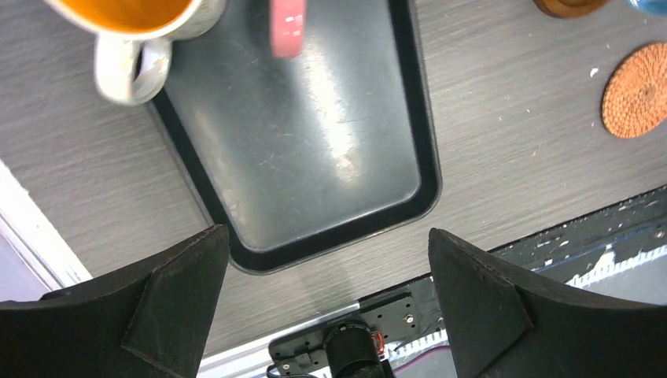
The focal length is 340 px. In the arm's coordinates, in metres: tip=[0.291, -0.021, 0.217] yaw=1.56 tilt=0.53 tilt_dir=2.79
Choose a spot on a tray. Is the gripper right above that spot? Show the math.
Tray: at (302, 131)
Where the gripper would land: (290, 135)
Gap right in the image ≈ 0.011 m
Gap up in the image ≈ 0.003 m
Image right, in the arm's axes = (cos(yaw), sin(yaw)) = (cos(1.56), sin(1.56)) = (0.011, 1.000)
Image up, in the arm's axes = (-sin(yaw), cos(yaw)) = (-1.000, 0.011)
Move = gap right × image right + gap up × image up = 0.011 × (0.011, 1.000) + 0.003 × (-1.000, 0.011) = (-0.003, 0.011) m
New position = tip + move = (0.291, -0.021) + (-0.003, 0.011) = (0.288, -0.010) m
Length of the move = √((-0.003)² + 0.011²) = 0.011 m
Lined up (within 0.02 m)? 0.011 < 0.02, so yes
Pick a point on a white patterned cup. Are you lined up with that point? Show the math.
White patterned cup: at (135, 25)
Where the gripper would land: (290, 135)
Gap right in the image ≈ -0.092 m
Gap up in the image ≈ 0.089 m
Image right, in the arm's axes = (cos(yaw), sin(yaw)) = (cos(1.56), sin(1.56)) = (0.011, 1.000)
Image up, in the arm's axes = (-sin(yaw), cos(yaw)) = (-1.000, 0.011)
Move = gap right × image right + gap up × image up = -0.092 × (0.011, 1.000) + 0.089 × (-1.000, 0.011) = (-0.090, -0.091) m
New position = tip + move = (0.291, -0.021) + (-0.090, -0.091) = (0.201, -0.112) m
Length of the move = √((-0.090)² + (-0.091)²) = 0.128 m
Lined up (within 0.02 m)? 0.128 ≥ 0.02, so no
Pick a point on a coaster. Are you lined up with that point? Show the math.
Coaster: at (635, 92)
Where the gripper would land: (290, 135)
Gap right in the image ≈ 0.400 m
Gap up in the image ≈ 0.034 m
Image right, in the arm's axes = (cos(yaw), sin(yaw)) = (cos(1.56), sin(1.56)) = (0.011, 1.000)
Image up, in the arm's axes = (-sin(yaw), cos(yaw)) = (-1.000, 0.011)
Move = gap right × image right + gap up × image up = 0.400 × (0.011, 1.000) + 0.034 × (-1.000, 0.011) = (-0.030, 0.400) m
New position = tip + move = (0.291, -0.021) + (-0.030, 0.400) = (0.261, 0.379) m
Length of the move = √((-0.030)² + 0.400²) = 0.401 m
Lined up (within 0.02 m)? 0.401 ≥ 0.02, so no
